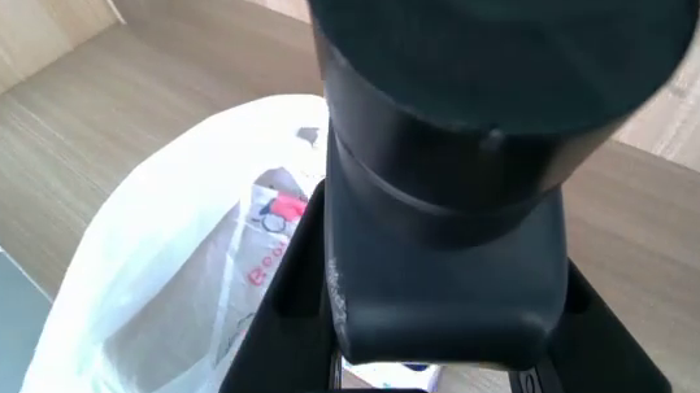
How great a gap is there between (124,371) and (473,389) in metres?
0.303

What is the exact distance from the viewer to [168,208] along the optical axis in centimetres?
41.8

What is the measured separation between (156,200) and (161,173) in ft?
0.089

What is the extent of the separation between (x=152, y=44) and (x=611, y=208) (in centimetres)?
70.0

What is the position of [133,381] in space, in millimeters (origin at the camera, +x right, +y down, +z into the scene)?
(-188, 162, 372)

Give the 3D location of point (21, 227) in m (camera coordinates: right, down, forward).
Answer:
(-0.369, 0.035, 0.493)

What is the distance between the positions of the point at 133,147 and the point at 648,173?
0.612 meters

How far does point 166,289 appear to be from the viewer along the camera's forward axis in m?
0.414

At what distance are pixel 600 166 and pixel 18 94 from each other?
0.796 meters

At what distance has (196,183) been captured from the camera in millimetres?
429

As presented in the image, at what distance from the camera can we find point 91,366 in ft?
1.219

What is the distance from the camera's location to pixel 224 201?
45.2 centimetres

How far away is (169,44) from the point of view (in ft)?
2.293

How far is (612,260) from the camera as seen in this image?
38.7 centimetres

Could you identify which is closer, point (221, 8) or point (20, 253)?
point (20, 253)

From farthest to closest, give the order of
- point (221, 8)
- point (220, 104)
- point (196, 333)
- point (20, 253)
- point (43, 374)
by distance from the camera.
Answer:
1. point (221, 8)
2. point (220, 104)
3. point (20, 253)
4. point (196, 333)
5. point (43, 374)

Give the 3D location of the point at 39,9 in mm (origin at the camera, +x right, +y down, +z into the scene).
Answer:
(-432, -261, 618)

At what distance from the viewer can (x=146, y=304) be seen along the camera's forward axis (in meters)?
0.406

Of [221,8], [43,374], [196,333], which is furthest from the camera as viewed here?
[221,8]

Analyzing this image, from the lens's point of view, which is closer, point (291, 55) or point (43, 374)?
point (43, 374)

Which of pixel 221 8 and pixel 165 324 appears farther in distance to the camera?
pixel 221 8

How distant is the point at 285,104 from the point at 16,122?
43.4 cm

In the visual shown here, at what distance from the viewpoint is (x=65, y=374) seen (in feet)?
1.132
